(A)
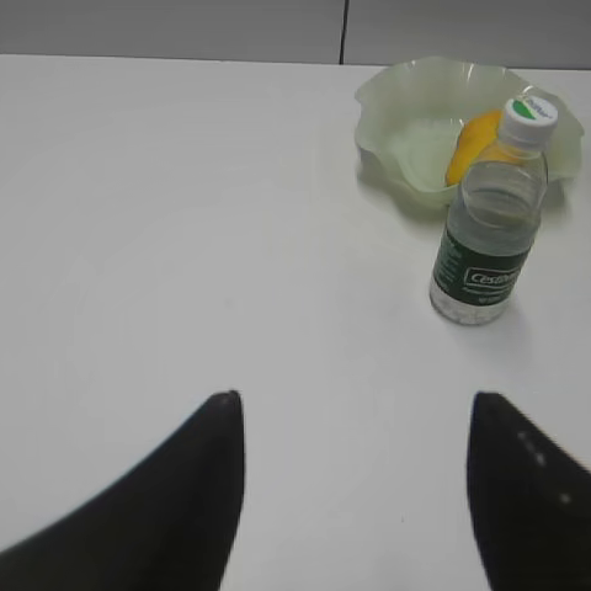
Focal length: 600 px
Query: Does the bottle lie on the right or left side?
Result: right
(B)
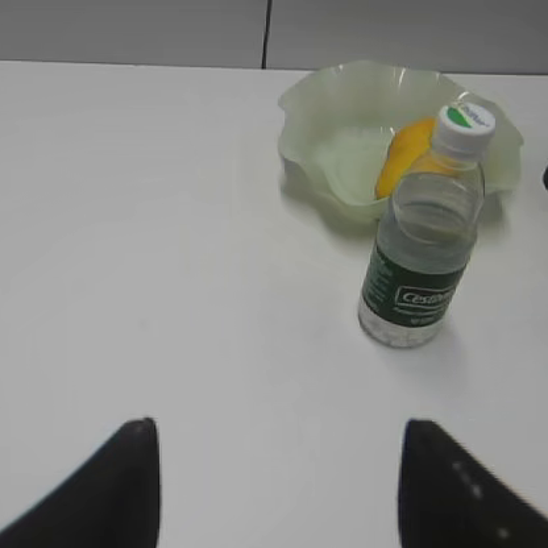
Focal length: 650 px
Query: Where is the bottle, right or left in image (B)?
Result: right
